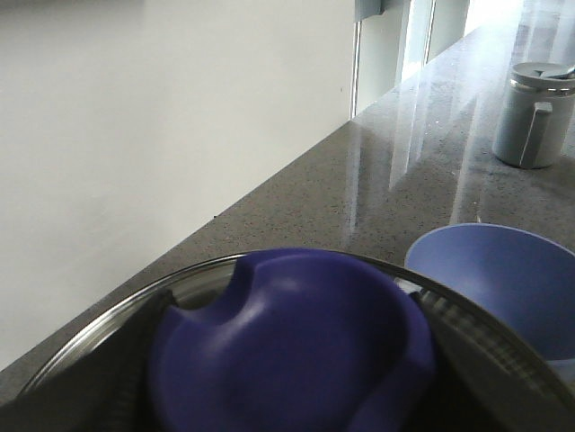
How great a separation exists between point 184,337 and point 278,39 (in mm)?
515

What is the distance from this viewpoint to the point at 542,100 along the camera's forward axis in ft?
1.92

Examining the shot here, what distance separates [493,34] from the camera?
136.6cm

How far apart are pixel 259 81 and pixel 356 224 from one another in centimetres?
20.9

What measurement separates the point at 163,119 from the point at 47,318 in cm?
20.2

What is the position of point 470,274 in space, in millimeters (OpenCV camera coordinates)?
(165, 70, 404)

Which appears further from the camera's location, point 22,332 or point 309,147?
point 309,147

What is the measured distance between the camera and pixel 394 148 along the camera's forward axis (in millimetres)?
700

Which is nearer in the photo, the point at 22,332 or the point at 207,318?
the point at 207,318

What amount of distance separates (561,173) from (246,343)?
66.9 centimetres

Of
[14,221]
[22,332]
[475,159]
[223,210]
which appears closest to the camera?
[14,221]

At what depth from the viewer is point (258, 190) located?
1.928ft

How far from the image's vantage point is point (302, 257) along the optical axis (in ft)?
0.35

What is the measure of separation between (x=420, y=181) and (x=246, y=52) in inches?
11.51

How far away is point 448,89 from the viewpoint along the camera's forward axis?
0.94 meters

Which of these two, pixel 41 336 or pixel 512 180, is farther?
pixel 512 180

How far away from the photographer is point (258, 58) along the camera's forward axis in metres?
0.53

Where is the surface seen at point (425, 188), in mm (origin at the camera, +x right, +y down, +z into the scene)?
(185, -13, 598)

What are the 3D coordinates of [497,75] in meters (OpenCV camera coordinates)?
(0.476, -0.279, 1.017)

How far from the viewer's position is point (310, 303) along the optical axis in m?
0.10

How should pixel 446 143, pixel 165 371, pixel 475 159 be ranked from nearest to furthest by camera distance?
pixel 165 371 < pixel 475 159 < pixel 446 143

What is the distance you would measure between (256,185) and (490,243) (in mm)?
304

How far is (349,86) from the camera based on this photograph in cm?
76.3
